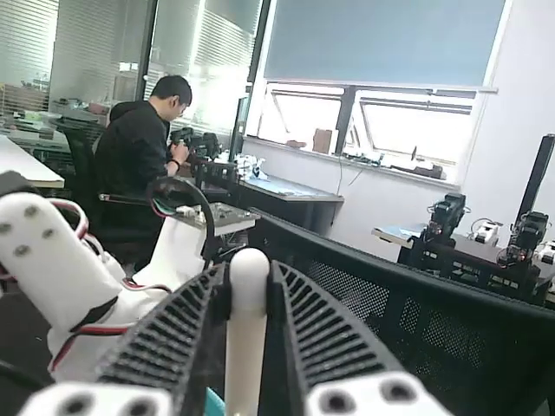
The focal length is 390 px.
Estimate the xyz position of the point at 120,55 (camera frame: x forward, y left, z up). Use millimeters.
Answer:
(2852, 1095, 1081)

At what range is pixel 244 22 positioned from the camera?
3305mm

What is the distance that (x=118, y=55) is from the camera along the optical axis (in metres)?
2.843

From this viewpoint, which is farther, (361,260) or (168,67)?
(168,67)

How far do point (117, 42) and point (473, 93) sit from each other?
93.72 inches

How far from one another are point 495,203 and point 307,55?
1.723 meters

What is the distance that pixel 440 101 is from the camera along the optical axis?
2349 mm

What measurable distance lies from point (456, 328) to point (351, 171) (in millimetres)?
2309

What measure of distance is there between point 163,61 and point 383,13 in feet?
5.390

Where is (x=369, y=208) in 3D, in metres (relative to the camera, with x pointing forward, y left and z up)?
(2.656, -0.659, -0.022)

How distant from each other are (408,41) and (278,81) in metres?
1.112

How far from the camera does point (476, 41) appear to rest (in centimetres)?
218.7

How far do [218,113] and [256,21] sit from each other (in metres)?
0.847

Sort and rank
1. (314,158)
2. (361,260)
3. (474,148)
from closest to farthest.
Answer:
(361,260) < (474,148) < (314,158)

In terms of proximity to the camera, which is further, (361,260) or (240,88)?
(240,88)

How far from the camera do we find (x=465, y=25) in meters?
2.226

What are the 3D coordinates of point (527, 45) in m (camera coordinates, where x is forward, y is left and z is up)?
(2.030, -1.320, 0.827)

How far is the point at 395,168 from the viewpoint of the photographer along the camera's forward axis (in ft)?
8.369

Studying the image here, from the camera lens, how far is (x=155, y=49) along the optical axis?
299.5cm

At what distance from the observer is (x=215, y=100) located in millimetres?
3330

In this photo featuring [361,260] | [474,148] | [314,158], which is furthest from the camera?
[314,158]

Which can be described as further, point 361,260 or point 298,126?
point 298,126

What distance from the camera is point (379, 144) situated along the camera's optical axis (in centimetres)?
264.3
